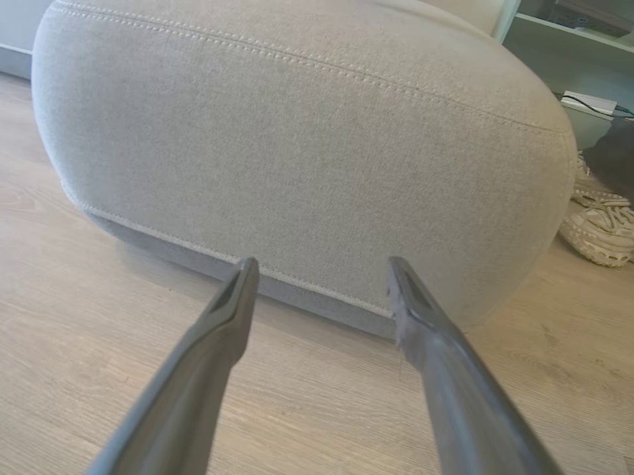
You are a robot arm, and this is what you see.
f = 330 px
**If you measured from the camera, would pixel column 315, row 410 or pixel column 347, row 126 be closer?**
pixel column 347, row 126

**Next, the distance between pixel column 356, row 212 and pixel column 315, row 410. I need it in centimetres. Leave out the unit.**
24.7

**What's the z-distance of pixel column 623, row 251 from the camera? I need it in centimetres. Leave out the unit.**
69.4

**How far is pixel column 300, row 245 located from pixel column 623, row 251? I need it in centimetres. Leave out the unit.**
80.7

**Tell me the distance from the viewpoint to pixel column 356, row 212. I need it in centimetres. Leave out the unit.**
29.2

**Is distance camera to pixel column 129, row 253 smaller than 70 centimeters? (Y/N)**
Y.

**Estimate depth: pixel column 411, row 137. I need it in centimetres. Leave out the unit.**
24.9

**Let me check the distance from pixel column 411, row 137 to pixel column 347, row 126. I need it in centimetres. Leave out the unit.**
5.1

